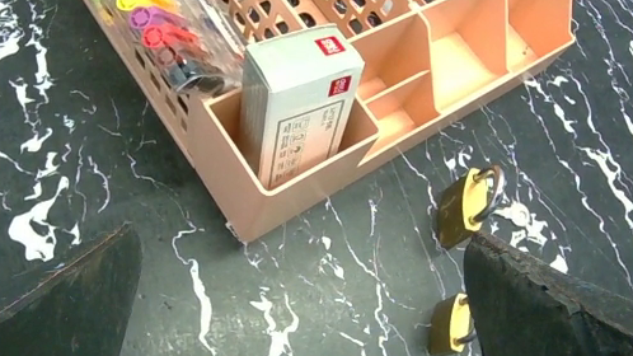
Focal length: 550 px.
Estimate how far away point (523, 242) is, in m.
0.42
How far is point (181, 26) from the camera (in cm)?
29.6
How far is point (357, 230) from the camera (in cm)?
38.9
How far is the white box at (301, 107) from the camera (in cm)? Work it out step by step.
Real span ≈ 6.2 cm
Endpoints: (241, 105), (352, 109)
Span in the image = √((352 - 241)² + (109 - 105)²) = 111 px
Distance from the camera = focal length × real span / span in the image = 550 × 6.2 / 111 = 30.7 cm
